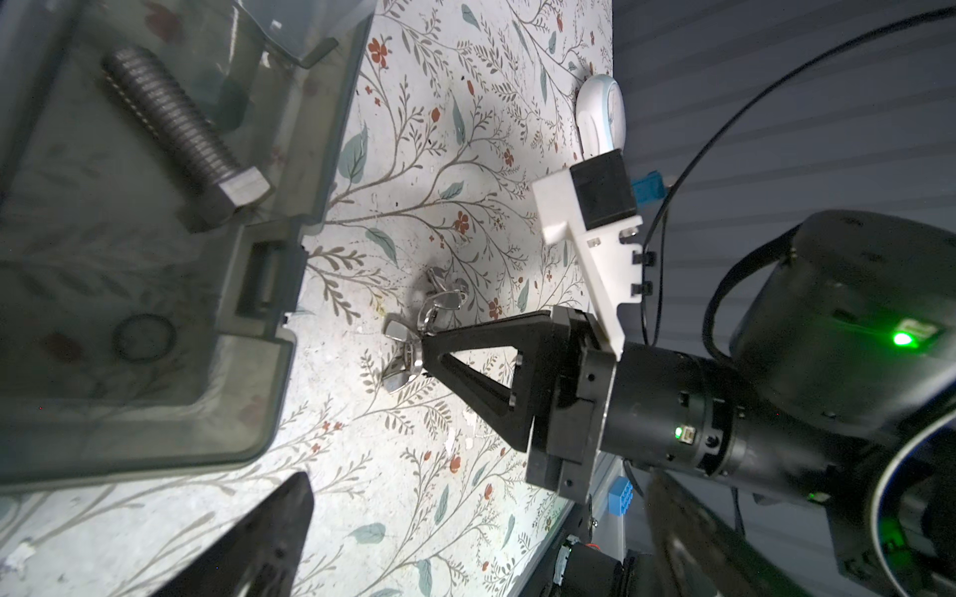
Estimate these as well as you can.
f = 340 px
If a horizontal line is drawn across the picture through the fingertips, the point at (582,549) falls below it.
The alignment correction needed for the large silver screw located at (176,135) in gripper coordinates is 10 cm to the left and 8 cm up.
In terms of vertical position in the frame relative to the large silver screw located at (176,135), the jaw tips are further down.
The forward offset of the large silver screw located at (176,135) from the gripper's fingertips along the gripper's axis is 6 cm.
